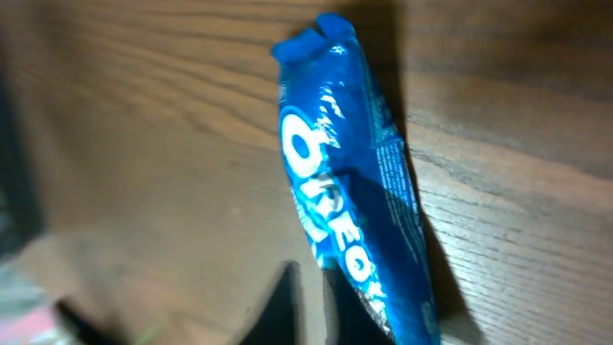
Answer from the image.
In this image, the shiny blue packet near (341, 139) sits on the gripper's right.
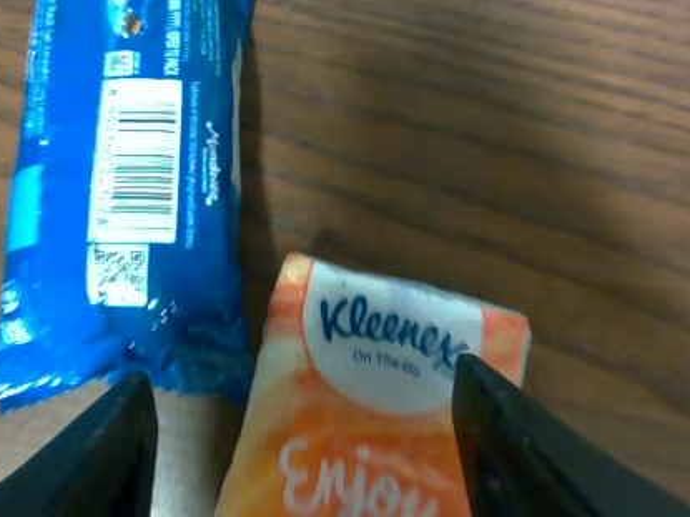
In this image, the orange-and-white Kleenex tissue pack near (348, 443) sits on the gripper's right.
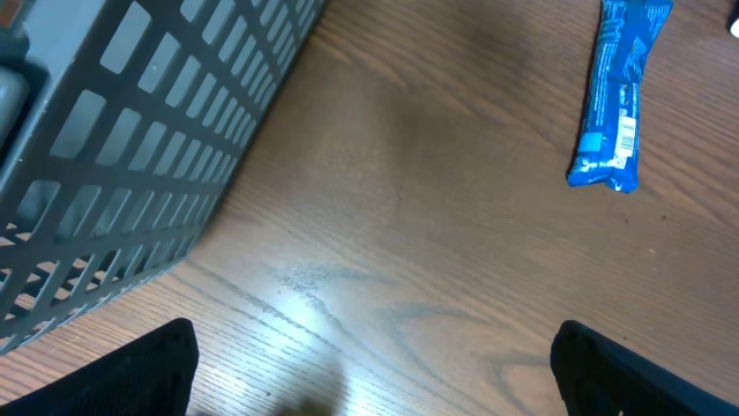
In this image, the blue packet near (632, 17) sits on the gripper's right.
